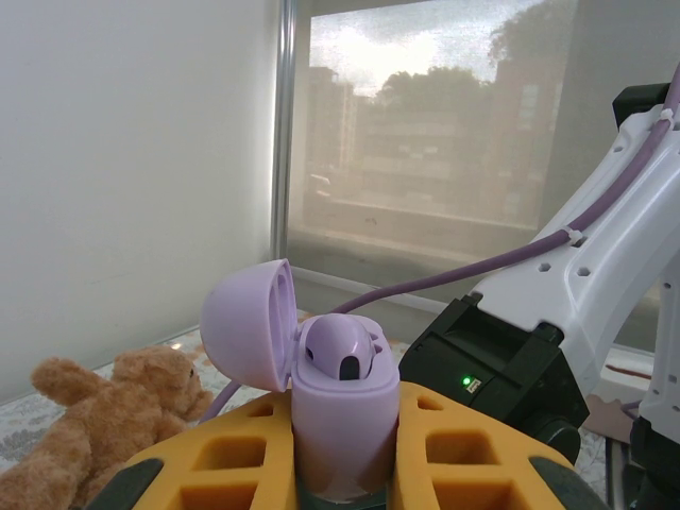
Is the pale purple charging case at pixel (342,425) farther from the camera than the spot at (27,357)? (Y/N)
N

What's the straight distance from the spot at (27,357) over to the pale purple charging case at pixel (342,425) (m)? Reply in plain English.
Measured point to point, the spot at (27,357) and the pale purple charging case at pixel (342,425) are 0.755 m apart.

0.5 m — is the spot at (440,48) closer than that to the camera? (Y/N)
N

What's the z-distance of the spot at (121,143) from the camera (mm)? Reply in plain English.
Relative to the camera, the spot at (121,143) sits at a depth of 698 mm.

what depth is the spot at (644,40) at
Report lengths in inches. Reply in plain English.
The spot at (644,40) sits 26.0 in from the camera.

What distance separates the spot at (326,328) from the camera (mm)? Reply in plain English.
From the lens, the spot at (326,328) is about 77 mm away.

